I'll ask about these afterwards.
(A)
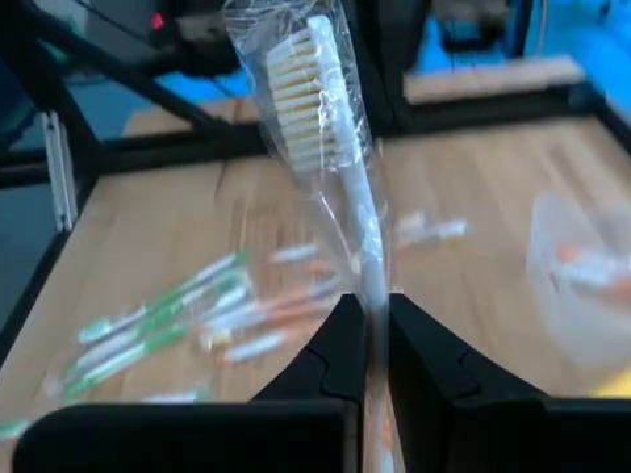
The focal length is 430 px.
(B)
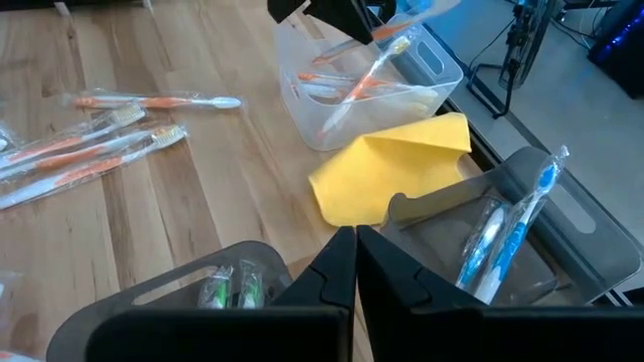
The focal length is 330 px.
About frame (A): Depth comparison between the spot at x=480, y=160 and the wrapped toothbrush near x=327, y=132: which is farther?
The spot at x=480, y=160

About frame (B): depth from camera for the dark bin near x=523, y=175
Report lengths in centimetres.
33.0 cm

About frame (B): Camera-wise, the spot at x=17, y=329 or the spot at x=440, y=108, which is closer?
The spot at x=17, y=329

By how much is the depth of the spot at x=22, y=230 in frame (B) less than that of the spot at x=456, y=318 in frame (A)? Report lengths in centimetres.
11.6 cm

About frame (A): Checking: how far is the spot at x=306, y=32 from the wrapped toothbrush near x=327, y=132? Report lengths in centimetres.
2.0 cm

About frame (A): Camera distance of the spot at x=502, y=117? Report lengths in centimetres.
60.0 cm

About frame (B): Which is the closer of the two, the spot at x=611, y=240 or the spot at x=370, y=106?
The spot at x=611, y=240

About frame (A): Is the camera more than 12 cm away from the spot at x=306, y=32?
No

